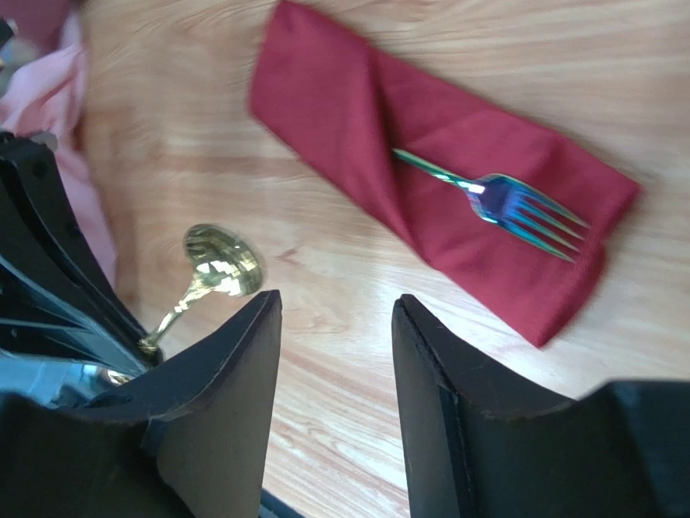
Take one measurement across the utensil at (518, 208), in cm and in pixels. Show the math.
True span ≈ 8.9 cm
Edge pixels: (427, 160), (581, 241)
Span in the image = √((581 − 427)² + (241 − 160)²) = 174 px
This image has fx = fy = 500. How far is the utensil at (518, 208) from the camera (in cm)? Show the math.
Depth = focal length × true span ÷ span in the image = 500 × 8.9 ÷ 174 = 25.6 cm
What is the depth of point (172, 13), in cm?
43.2
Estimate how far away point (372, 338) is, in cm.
32.4
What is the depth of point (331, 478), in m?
0.364
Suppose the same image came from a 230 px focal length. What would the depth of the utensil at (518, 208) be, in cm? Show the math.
Depth = focal length × true span ÷ span in the image = 230 × 8.9 ÷ 174 = 11.8 cm
